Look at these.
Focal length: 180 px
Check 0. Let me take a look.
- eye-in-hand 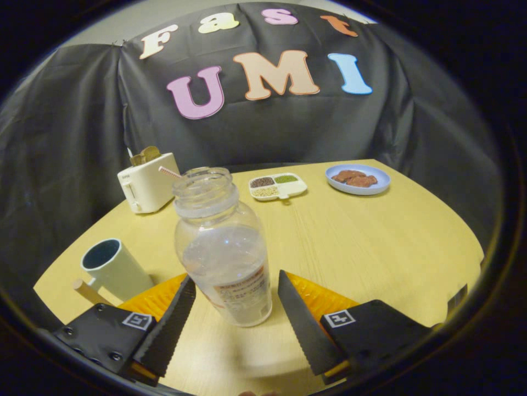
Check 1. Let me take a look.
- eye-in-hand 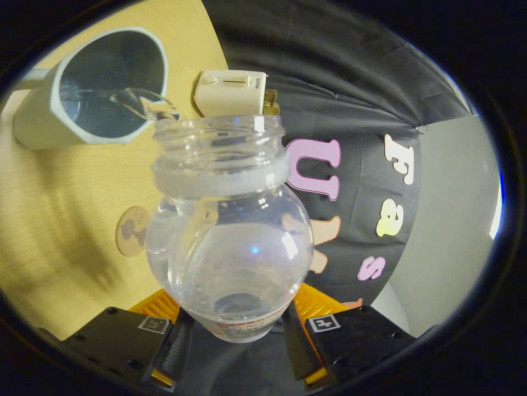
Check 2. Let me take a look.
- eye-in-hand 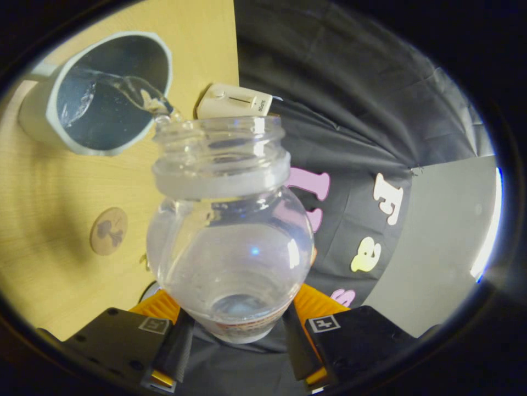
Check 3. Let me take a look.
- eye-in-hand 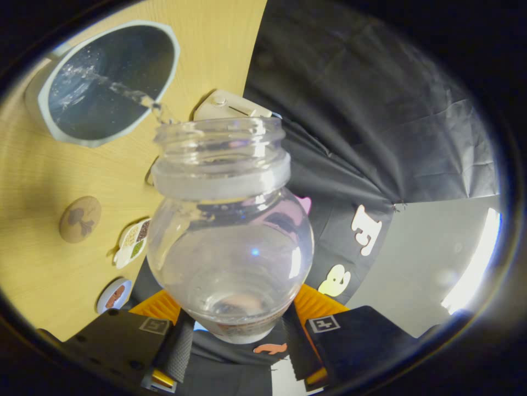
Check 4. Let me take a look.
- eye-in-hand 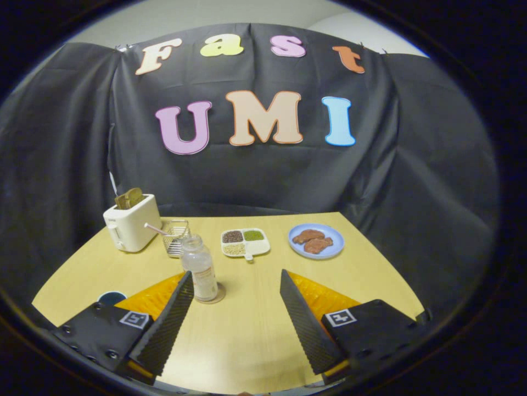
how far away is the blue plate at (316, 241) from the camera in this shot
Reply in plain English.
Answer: That's 22.0 inches.
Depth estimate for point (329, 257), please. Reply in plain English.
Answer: Depth: 19.5 inches.
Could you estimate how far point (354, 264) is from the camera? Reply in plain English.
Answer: Roughly 18.1 inches.
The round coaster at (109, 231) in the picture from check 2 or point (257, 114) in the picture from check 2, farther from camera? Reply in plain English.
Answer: Probably point (257, 114) in the picture from check 2.
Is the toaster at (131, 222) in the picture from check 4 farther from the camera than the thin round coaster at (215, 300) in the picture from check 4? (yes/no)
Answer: Yes
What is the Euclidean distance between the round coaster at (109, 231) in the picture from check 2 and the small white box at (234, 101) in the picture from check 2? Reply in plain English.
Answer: roughly 15.1 inches
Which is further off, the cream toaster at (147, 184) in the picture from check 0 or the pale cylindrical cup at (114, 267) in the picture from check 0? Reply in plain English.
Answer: Looks like the cream toaster.
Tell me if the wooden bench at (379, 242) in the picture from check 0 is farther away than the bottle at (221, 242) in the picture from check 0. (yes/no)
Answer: Yes
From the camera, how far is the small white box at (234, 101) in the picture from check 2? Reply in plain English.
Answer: I'd say 13.7 inches.
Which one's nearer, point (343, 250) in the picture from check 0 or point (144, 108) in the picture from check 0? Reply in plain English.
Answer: Point (343, 250) in the picture from check 0 sits closer.
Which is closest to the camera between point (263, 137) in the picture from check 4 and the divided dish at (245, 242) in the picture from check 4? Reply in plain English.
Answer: Going with the divided dish at (245, 242) in the picture from check 4.
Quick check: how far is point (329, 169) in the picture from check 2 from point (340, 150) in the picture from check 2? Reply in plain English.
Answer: That's roughly 6.4 inches.
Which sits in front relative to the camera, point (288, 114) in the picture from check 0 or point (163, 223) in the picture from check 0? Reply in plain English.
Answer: Point (163, 223) in the picture from check 0 is nearer.
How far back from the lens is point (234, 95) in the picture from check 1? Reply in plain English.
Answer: Maybe 12.9 inches.
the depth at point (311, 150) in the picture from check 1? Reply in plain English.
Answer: It's roughly 34.1 inches from the lens.
